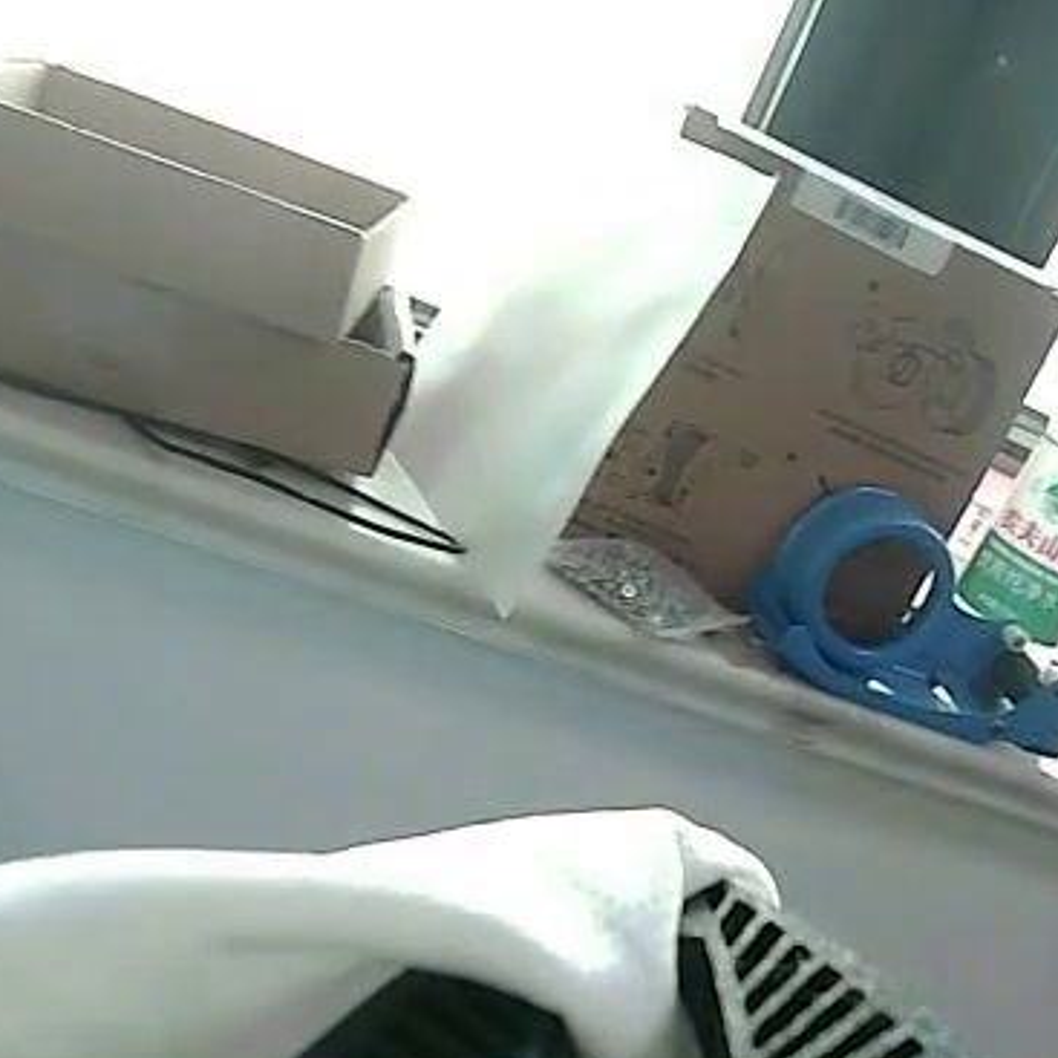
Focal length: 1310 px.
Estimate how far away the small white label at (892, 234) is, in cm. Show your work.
Actual span ≈ 8.7 cm
Edges: (796, 186), (946, 261)
Apparent span = √((946 - 796)² + (261 - 186)²) = 168 px
Distance from the camera = focal length · actual span / apparent span = 1310 · 8.7 / 168 = 67.8 cm
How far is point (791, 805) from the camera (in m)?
0.654
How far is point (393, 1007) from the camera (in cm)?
10.8
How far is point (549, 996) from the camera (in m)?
0.112
